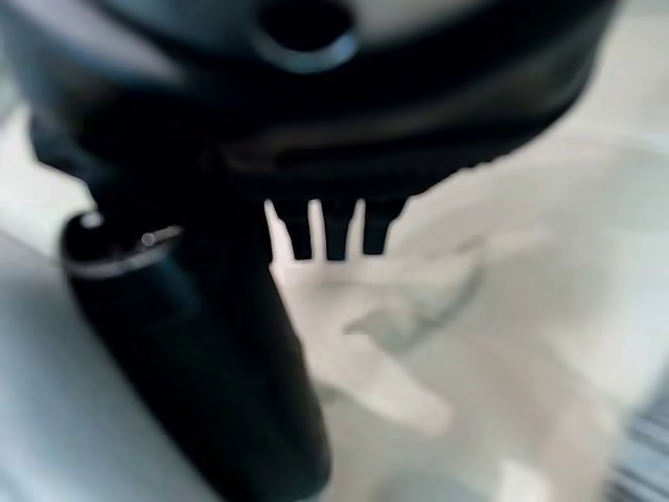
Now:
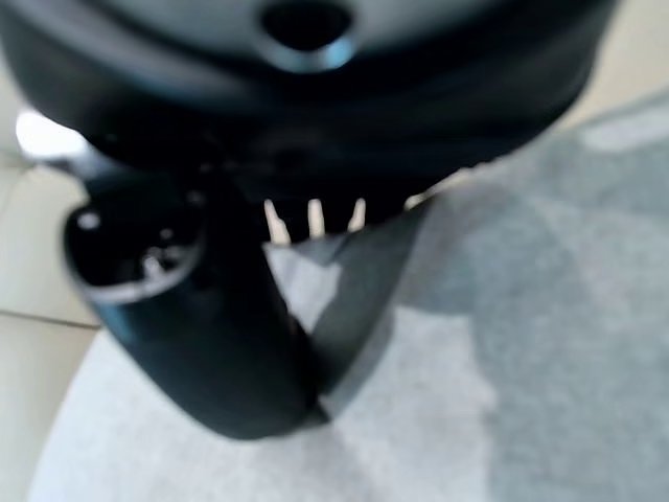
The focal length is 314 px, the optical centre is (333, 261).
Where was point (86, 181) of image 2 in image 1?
on the gripper
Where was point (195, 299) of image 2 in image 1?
on the gripper
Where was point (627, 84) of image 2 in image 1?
[493, 312]
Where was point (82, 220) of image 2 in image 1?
on the gripper
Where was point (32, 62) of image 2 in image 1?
on the gripper
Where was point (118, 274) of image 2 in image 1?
on the gripper
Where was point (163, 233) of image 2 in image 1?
on the gripper
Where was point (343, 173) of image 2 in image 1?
on the gripper
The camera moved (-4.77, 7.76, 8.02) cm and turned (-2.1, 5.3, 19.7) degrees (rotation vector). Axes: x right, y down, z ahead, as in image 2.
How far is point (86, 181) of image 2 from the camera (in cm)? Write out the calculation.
Match in image 1: it moves with the camera, so can't triangulate
Depth by eye ≈ 5.7 cm
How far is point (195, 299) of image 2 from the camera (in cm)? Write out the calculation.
Match in image 1: it moves with the camera, so can't triangulate
Depth by eye ≈ 6.3 cm
